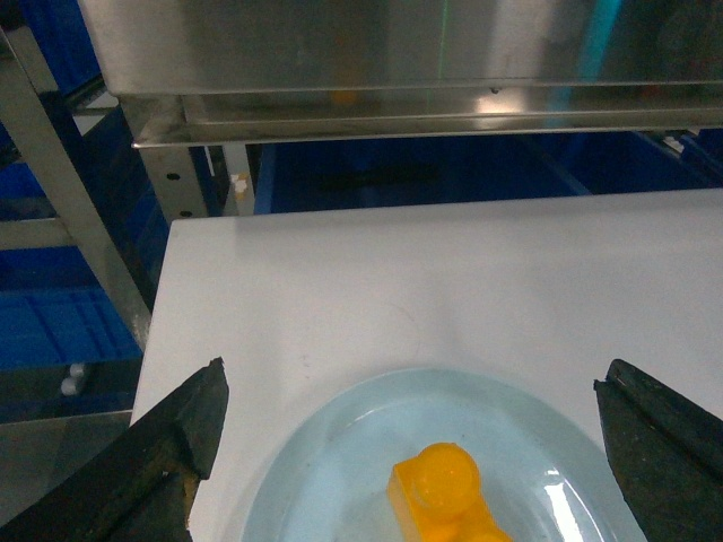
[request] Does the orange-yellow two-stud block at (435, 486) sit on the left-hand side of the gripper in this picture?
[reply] nope
